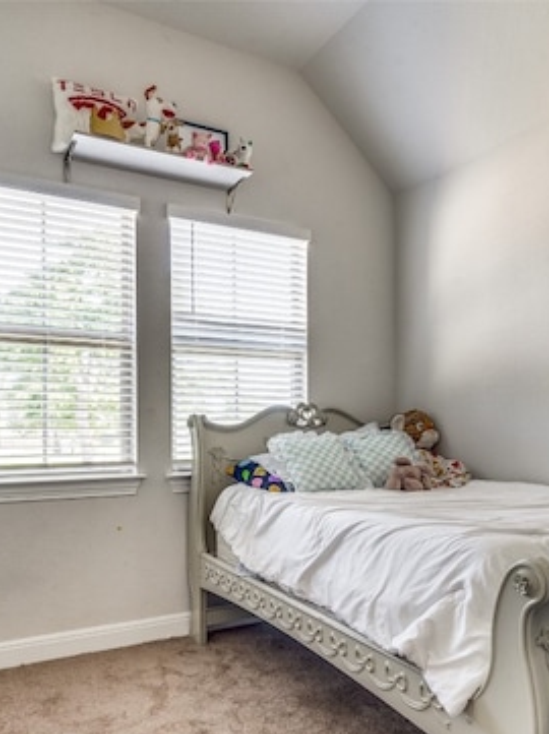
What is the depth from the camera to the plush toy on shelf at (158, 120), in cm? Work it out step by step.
Opposite edges: (155, 85), (154, 148)
True span parallel to the image plane ≈ 29.4 cm
Span in pixels = √((155 − 154)² + (148 − 85)²) = 63 px
Focal length ≈ 600 px
Distance = focal length × true span ÷ span in pixels = 600 × 29.4 ÷ 63 = 280.0 cm
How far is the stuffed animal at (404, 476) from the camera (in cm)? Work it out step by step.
Opposite edges: (384, 486), (430, 486)
True span parallel to the image plane ≈ 21.8 cm
Span in pixels = 430 − 384 = 46 px
Distance = focal length × true span ÷ span in pixels = 600 × 21.8 ÷ 46 = 284.3 cm
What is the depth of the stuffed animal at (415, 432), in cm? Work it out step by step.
Opposite edges: (395, 414), (437, 446)
True span parallel to the image plane ≈ 29.9 cm
Span in pixels = √((437 − 395)² + (446 − 414)²) = 53 px
Distance = focal length × true span ÷ span in pixels = 600 × 29.9 ÷ 53 = 338.5 cm
